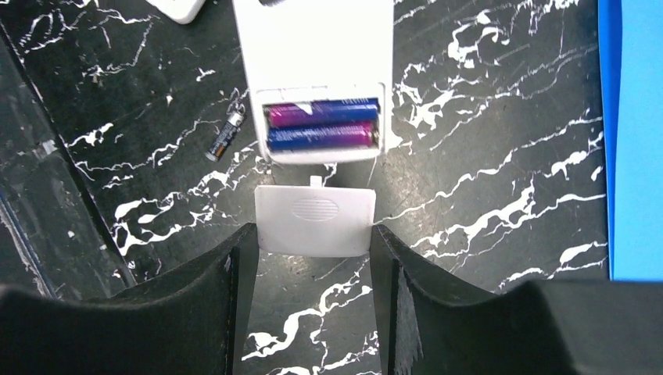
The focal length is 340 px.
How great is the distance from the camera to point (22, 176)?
0.281m

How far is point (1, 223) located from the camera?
284mm

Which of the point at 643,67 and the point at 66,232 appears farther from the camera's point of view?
the point at 66,232

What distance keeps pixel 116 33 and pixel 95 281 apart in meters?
0.207

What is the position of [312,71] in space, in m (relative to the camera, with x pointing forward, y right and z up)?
(0.121, -0.007, 0.043)

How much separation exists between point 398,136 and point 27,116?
0.303 meters

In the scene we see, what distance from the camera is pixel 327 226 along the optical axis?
144mm

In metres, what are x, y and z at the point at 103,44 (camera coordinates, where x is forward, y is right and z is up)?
(0.265, -0.181, 0.116)

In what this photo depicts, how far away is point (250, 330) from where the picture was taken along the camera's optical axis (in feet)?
0.936

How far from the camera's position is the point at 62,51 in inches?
10.53

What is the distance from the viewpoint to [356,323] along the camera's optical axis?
280 mm

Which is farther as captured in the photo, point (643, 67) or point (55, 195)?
point (55, 195)

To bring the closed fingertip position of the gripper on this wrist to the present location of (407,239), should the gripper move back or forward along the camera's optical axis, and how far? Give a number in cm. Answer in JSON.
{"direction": "forward", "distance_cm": 12.2}

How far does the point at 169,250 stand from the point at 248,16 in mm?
228

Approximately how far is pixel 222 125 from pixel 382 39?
7.22 inches

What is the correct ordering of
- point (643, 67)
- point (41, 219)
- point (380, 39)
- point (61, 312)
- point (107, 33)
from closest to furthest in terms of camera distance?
point (61, 312)
point (380, 39)
point (643, 67)
point (107, 33)
point (41, 219)

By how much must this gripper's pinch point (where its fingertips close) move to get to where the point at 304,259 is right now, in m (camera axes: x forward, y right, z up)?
(0.127, -0.015, -0.038)

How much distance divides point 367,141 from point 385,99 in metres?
0.017

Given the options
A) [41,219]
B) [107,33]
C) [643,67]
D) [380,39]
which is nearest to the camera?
[380,39]

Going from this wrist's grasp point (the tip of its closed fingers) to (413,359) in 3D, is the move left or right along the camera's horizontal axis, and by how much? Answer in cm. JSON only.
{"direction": "right", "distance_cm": 2.6}

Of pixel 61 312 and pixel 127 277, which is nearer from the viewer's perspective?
pixel 61 312

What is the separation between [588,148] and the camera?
25.7 cm

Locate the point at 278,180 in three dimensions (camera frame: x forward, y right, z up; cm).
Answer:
(27.1, -4.2, 0.8)

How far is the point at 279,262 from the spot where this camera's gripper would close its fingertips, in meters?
0.139

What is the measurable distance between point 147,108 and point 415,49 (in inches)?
8.47

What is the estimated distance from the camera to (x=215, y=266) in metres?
0.094

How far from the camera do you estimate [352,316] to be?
0.919 ft
